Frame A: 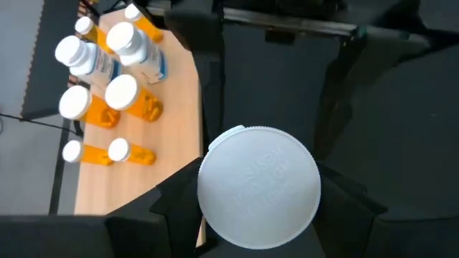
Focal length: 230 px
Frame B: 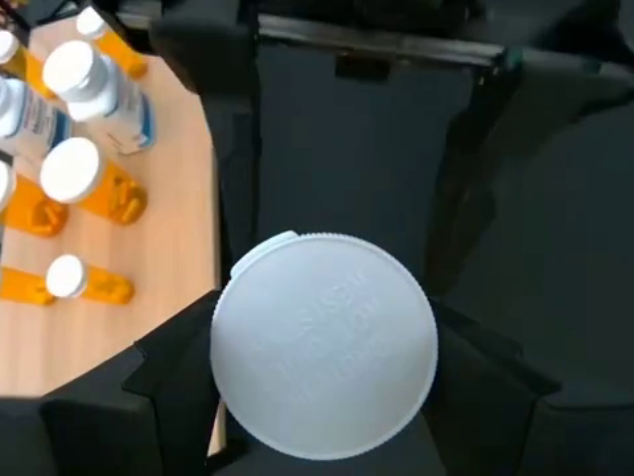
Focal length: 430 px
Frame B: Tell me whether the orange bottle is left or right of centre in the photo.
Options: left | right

left

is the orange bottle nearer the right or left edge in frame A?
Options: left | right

left

